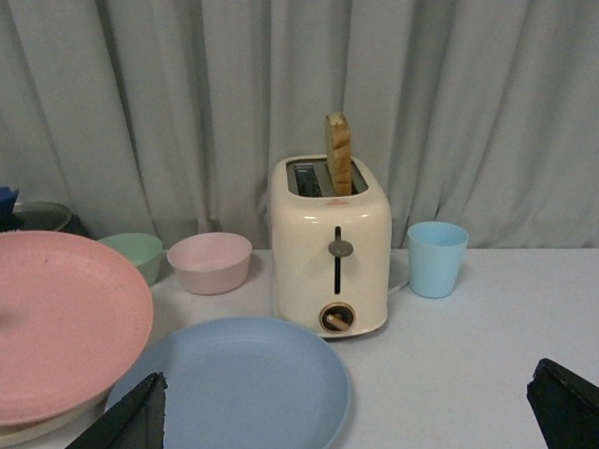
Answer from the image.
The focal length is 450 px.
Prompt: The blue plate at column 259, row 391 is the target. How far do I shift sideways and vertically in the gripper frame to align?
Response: Left: 4.4 centimetres and down: 25.4 centimetres.

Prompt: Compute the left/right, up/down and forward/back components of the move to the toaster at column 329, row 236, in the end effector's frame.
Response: Right: 2.6 centimetres, down: 12.1 centimetres and forward: 33.1 centimetres.

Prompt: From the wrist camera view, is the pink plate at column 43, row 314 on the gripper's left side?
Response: Yes.

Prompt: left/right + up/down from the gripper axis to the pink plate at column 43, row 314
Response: Left: 26.5 centimetres and down: 19.2 centimetres.

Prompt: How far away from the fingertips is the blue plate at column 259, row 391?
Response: 36.2 centimetres.

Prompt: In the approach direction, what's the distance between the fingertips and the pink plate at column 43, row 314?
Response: 29.6 centimetres.

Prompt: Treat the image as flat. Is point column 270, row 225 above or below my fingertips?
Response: Above.

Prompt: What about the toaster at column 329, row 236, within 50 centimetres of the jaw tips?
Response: Yes.

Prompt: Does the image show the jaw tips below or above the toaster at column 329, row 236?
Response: Below.

